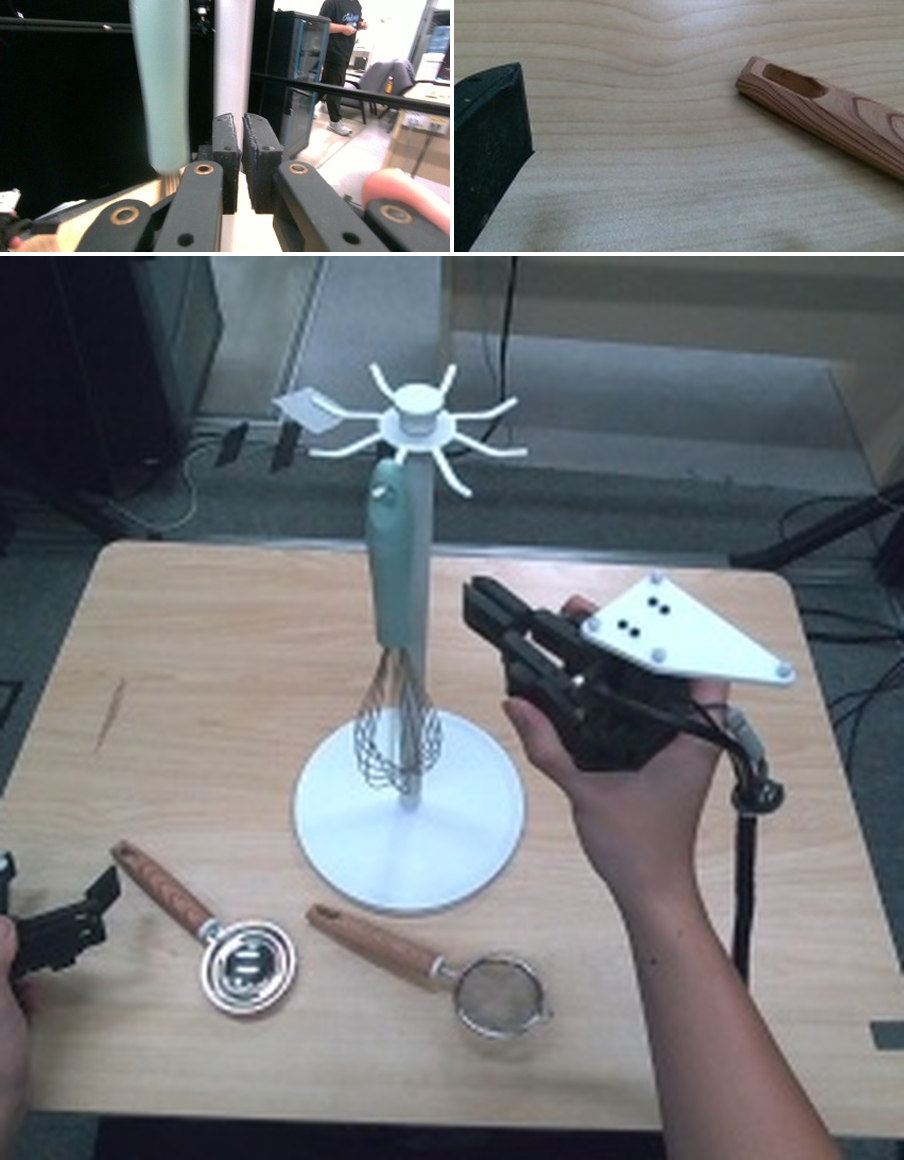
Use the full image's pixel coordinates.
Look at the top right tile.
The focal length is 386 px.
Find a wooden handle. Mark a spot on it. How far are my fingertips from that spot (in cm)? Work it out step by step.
Where the fingertips would meet: at (713, 77), depth ≈ 11.2 cm
Wooden handle: at (836, 119), depth ≈ 12.9 cm
Ahead = object depth - fingertip depth = 12.9 - 11.2 = 1.7 cm
Right of the fingertips ≈ 4.3 cm
Down from the fingertips ≈ 1.4 cm
Distance = sqrt(ahead^2 + right^2 + down^2) = sqrt(1.7^2 + 4.3^2 + 1.4^2) = 4.8 cm
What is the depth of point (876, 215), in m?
0.121
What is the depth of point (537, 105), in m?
0.132
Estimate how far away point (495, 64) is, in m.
0.139
